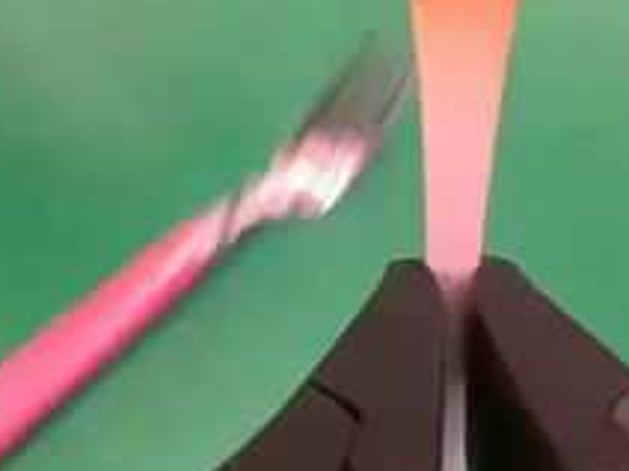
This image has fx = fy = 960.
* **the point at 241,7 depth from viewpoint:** 0.374 m
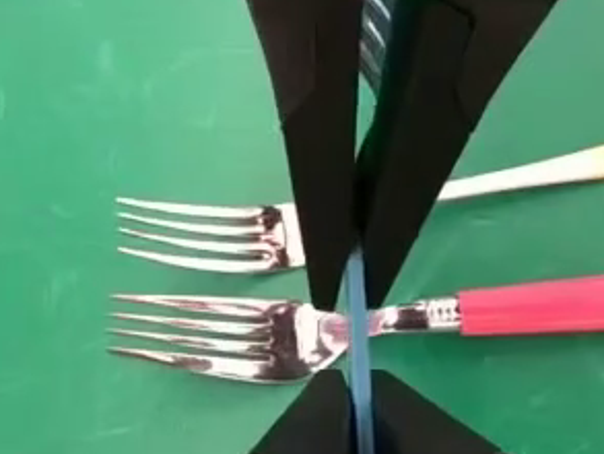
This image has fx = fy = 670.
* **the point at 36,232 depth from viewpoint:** 0.232 m
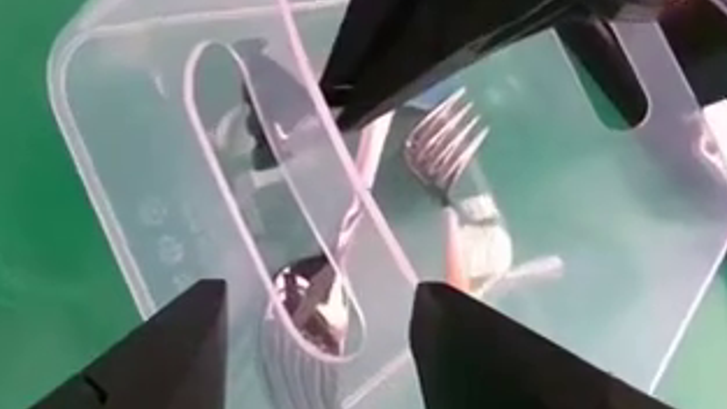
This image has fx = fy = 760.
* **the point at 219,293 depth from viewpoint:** 0.099 m
